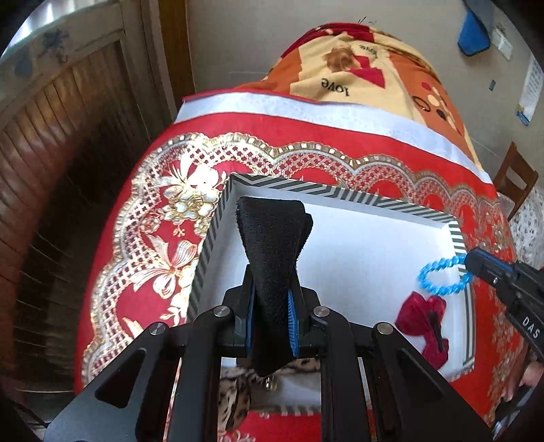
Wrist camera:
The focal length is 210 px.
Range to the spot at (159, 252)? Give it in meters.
The spot at (159, 252) sits about 0.213 meters away.
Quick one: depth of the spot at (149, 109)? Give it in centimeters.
About 41.7 centimeters.
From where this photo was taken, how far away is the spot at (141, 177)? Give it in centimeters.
25.6 centimeters, roughly.
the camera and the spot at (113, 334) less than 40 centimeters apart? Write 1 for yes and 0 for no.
1
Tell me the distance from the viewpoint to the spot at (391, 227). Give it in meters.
It's roughly 0.245 meters from the lens.
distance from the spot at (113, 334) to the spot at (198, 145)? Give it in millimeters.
Roughly 262 millimeters.
